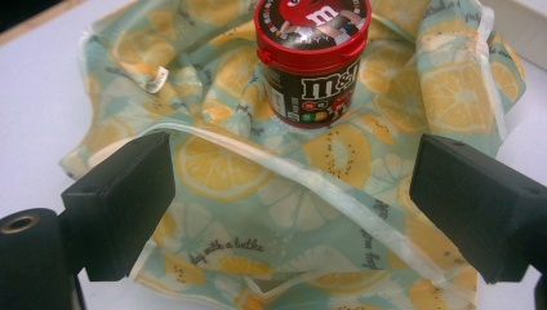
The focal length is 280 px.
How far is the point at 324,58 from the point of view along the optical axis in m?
0.142

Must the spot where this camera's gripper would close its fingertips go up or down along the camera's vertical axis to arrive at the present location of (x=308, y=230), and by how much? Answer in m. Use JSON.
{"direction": "down", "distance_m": 0.031}

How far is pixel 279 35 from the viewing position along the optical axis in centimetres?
14.6

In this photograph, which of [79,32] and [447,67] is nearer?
[447,67]

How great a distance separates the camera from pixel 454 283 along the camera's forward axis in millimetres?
150

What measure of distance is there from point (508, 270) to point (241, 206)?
9.3 centimetres

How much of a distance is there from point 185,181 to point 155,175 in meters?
0.050

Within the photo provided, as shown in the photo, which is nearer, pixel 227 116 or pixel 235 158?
pixel 235 158

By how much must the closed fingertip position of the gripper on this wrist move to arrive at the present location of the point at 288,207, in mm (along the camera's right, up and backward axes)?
(-3, -21, -12)

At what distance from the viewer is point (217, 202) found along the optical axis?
0.128m

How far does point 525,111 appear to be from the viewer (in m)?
0.192

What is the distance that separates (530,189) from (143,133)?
0.141 metres

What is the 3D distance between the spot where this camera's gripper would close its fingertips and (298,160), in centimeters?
3.4

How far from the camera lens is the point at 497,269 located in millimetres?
67

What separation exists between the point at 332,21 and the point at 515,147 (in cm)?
14.8

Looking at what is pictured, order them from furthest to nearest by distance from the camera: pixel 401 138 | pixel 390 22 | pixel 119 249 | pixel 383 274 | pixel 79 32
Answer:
pixel 79 32 → pixel 390 22 → pixel 401 138 → pixel 383 274 → pixel 119 249

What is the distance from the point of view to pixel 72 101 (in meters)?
0.244

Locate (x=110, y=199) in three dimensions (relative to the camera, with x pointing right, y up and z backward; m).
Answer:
(-0.037, -0.010, -0.063)

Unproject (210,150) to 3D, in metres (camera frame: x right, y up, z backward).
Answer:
(-0.031, 0.002, -0.137)

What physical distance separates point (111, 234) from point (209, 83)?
0.183 metres

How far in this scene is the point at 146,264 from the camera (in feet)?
0.539

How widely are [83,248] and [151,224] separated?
0.75 inches

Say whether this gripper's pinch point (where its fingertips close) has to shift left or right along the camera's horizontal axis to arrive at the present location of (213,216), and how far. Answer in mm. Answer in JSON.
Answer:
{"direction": "left", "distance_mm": 37}

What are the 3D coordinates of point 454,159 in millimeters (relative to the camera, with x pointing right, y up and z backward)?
(51, -1, -78)

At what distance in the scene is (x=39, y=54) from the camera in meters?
0.277

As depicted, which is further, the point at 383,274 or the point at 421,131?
the point at 421,131

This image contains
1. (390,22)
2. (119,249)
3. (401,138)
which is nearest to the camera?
(119,249)
